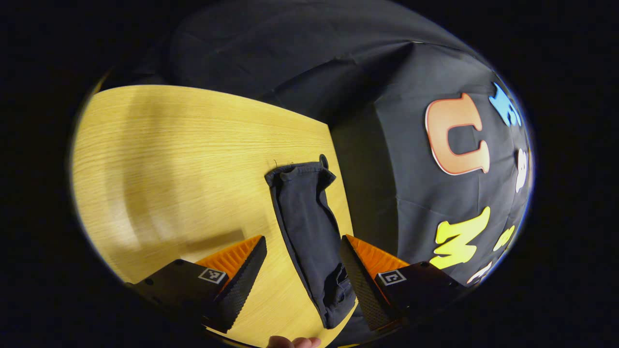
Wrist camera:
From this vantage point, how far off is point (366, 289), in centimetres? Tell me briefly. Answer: From the lens, point (366, 289) is about 6.4 cm away.
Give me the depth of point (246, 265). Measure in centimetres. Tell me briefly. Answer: Looking through the camera, point (246, 265) is about 8.3 cm away.
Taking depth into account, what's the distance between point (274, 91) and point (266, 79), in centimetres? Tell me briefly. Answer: The 3D distance between point (274, 91) and point (266, 79) comes to 7.2 cm.
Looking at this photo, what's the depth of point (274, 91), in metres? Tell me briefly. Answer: The distance from the camera to point (274, 91) is 0.486 m.
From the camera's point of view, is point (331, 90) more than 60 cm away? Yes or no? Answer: No.
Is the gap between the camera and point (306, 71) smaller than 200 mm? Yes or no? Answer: No.
